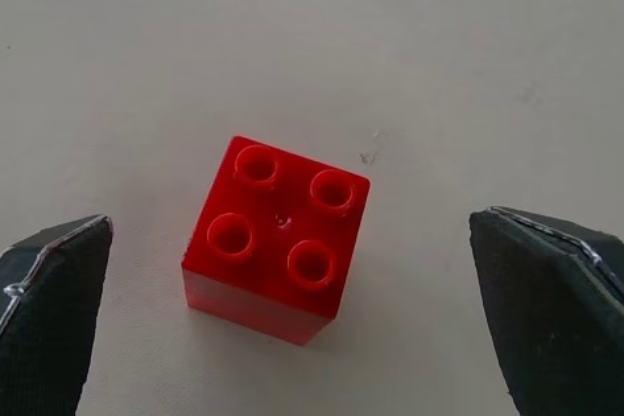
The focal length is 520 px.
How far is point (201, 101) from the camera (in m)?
0.15
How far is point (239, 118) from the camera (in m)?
0.15
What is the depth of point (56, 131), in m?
0.14
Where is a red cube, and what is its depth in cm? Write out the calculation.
Position in the image: (279, 238)
Edges: (197, 216), (349, 267)
Size in pixels = sqrt((349 - 197)^2 + (267 - 216)^2) = 160 px
Actual size ≈ 3.1 cm
Depth = focal length * actual size / size in pixels = 520 * 3.1 / 160 = 10.1 cm
